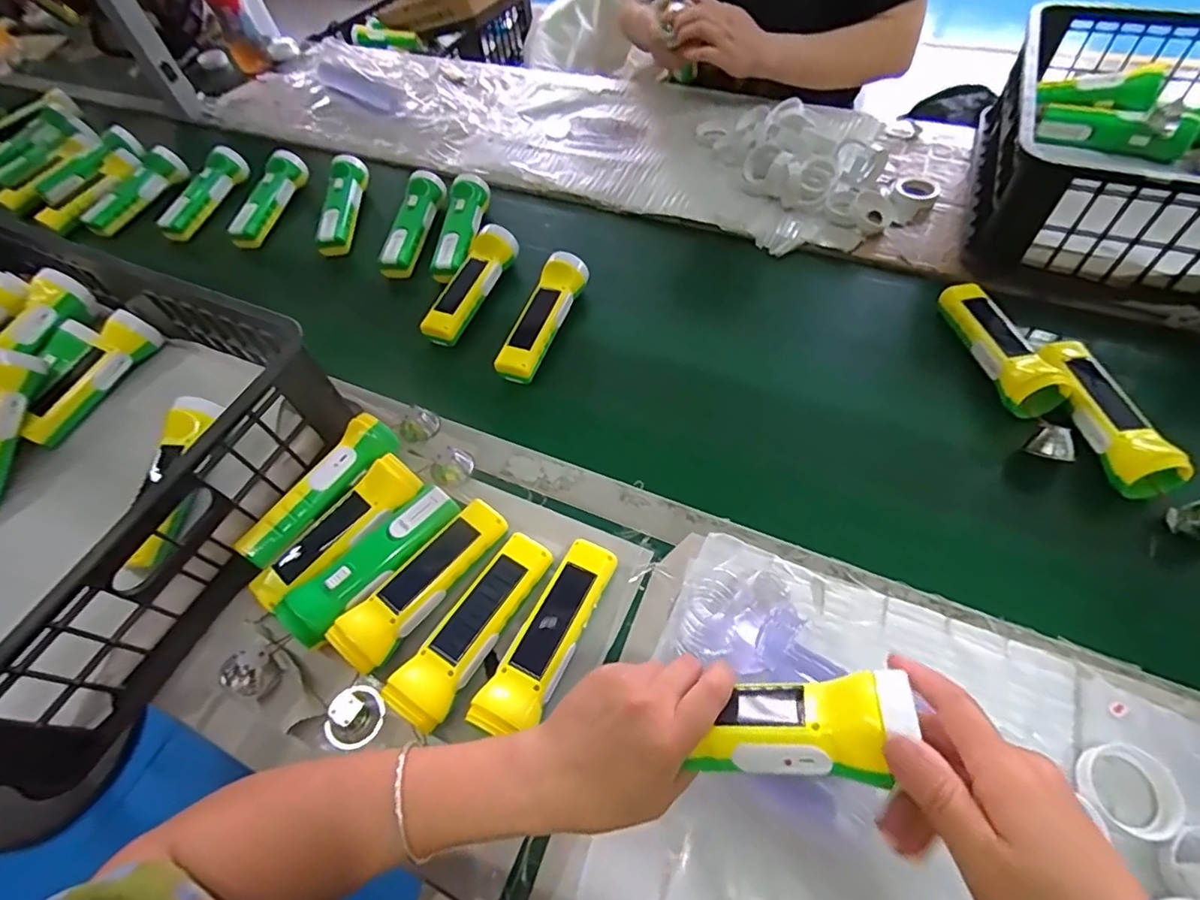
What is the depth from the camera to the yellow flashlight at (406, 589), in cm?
48.0
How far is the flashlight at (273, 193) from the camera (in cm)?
85.0
